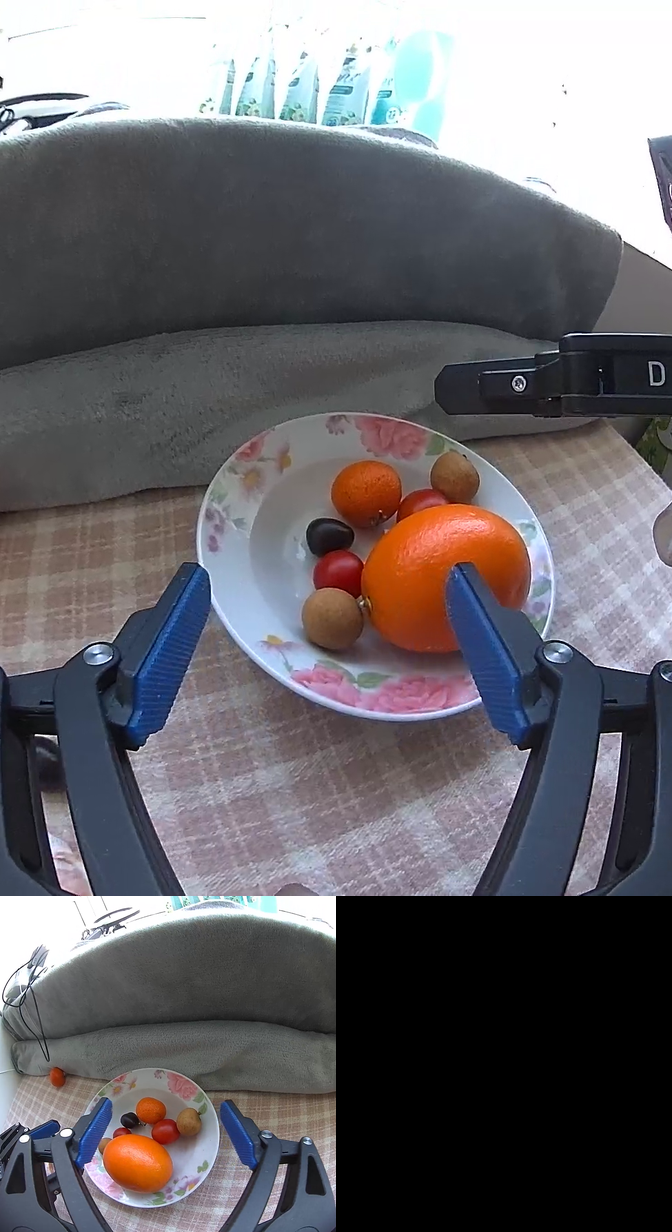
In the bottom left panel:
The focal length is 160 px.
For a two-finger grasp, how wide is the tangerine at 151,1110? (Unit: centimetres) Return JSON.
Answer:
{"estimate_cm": 3.6}
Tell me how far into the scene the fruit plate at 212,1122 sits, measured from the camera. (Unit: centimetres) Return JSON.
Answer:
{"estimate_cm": 15.5}
